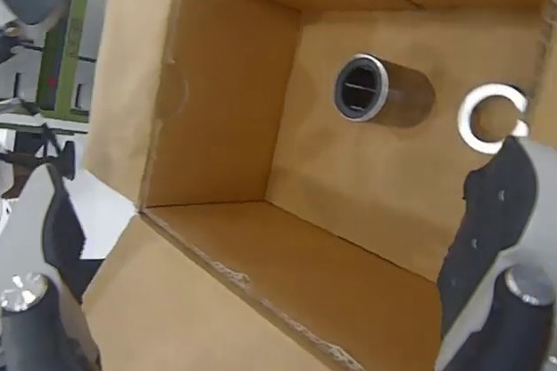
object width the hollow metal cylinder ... 2 inches.
